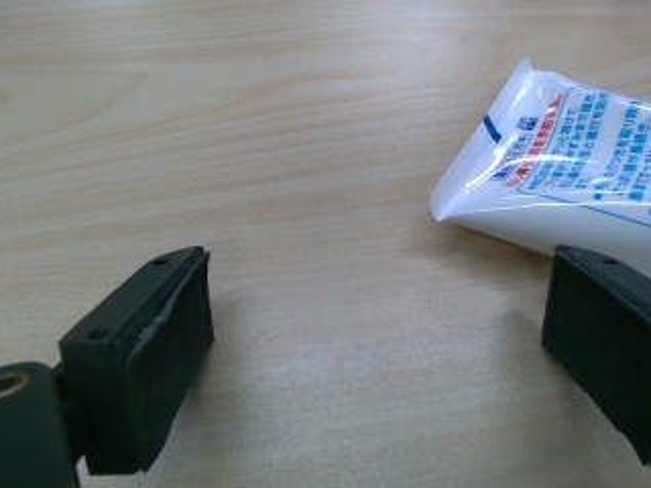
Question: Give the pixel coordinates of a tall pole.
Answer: not found

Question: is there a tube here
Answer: yep

